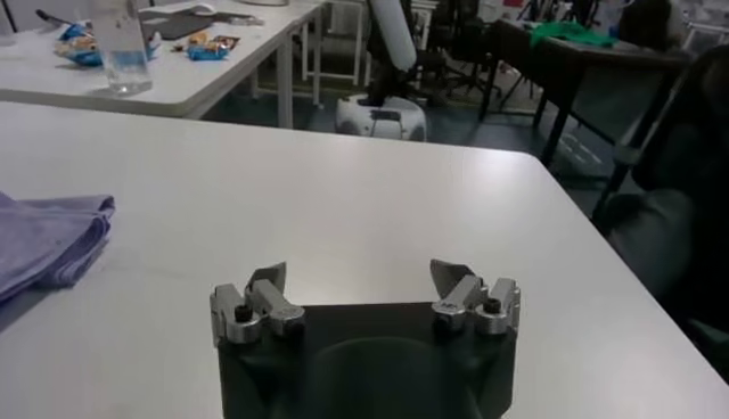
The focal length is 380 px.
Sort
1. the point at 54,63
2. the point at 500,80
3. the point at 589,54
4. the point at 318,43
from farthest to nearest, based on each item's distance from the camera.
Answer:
1. the point at 500,80
2. the point at 318,43
3. the point at 589,54
4. the point at 54,63

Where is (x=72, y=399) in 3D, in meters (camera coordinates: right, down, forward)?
(-0.179, 0.112, 0.226)

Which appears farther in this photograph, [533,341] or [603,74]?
[603,74]

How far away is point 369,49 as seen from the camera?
2.881 m

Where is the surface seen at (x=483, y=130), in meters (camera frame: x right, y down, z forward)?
(0.902, -0.656, 2.962)

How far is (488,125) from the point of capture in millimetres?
3046

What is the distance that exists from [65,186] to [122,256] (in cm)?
15.8

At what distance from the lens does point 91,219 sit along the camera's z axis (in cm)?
33.2

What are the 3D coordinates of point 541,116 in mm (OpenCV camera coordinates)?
(1538, -864, 3343)

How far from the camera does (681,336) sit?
0.309m

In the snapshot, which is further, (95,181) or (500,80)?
(500,80)

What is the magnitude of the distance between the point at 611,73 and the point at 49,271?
2356mm

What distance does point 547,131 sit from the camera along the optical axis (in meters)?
3.067

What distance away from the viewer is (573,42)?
2.015m

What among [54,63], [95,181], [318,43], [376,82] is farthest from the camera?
[318,43]

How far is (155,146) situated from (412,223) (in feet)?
1.194

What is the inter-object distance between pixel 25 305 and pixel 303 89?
331.3 centimetres

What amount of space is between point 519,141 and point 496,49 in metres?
0.692

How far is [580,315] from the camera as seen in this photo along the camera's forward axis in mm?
319

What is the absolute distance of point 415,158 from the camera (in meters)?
0.547

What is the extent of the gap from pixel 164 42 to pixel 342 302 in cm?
104.9

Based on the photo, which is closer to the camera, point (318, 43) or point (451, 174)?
point (451, 174)

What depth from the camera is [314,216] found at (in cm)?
40.5
